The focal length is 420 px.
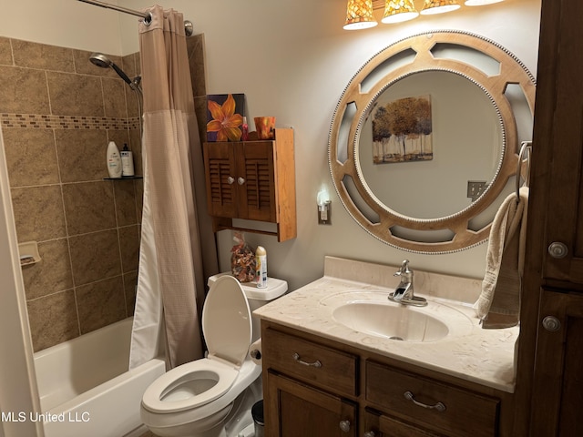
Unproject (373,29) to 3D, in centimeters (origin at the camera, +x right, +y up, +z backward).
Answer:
(33, 77, -169)

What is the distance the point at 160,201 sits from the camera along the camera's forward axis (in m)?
2.19

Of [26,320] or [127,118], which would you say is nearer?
[26,320]

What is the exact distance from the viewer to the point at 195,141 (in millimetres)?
2324

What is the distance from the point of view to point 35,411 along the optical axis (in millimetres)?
535

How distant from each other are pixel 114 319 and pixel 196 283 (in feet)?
2.97

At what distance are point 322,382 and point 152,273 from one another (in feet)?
4.09

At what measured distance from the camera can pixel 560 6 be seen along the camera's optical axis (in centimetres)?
88

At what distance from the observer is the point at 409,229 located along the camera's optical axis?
1.72 metres

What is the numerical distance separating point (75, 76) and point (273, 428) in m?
2.29

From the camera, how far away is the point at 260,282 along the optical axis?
6.76 ft

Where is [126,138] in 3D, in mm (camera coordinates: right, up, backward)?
(-1125, 543, -2828)

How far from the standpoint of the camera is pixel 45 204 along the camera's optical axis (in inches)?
96.1

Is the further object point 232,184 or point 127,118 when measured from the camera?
point 127,118

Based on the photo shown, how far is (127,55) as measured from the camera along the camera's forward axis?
2.74 m

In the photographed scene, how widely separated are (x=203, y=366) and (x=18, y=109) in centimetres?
174

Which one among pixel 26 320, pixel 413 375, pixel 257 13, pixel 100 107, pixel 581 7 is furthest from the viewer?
pixel 100 107

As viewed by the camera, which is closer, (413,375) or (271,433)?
(413,375)

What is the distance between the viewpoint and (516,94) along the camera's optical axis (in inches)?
56.0

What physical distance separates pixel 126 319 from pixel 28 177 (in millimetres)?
1142

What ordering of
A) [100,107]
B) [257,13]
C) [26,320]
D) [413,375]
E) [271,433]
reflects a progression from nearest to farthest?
[26,320]
[413,375]
[271,433]
[257,13]
[100,107]

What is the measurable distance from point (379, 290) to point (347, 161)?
1.90 ft

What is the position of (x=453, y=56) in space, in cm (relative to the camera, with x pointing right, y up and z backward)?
(60, 60, -153)
